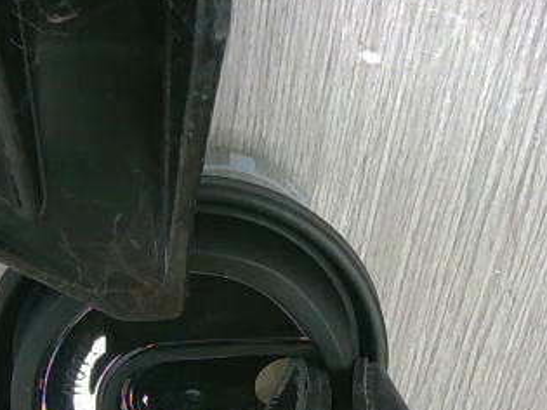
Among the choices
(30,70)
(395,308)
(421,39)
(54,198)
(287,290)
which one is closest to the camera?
(30,70)

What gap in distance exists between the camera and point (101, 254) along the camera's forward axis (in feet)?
0.379

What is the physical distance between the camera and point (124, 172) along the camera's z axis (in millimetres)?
102

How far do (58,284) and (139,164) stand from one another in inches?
1.25

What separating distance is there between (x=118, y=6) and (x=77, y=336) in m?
0.082

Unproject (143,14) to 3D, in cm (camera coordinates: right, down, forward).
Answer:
(-1.4, -2.1, 8.0)

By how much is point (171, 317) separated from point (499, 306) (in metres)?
0.164

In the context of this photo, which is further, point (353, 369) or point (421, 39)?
point (421, 39)

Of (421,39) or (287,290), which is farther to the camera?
(421,39)

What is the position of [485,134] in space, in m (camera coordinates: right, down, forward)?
(0.073, -0.024, 0.233)

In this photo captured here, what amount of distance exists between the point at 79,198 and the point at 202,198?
0.040 meters

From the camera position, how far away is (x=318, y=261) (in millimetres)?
145

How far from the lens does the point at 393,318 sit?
0.255 m

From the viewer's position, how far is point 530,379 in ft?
0.868

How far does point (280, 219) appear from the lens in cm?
14.4

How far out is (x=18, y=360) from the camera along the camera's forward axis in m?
0.142

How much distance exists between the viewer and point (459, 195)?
24.0 cm

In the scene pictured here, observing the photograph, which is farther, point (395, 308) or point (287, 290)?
point (395, 308)

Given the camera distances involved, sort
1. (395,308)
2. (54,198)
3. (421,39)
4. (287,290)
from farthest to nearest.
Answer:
(395,308)
(421,39)
(287,290)
(54,198)

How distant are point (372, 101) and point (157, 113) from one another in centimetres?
14.7

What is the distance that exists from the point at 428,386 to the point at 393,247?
6.3cm

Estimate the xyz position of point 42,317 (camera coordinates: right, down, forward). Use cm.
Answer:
(-4.6, 2.2, 14.0)

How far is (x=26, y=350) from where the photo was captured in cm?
14.1
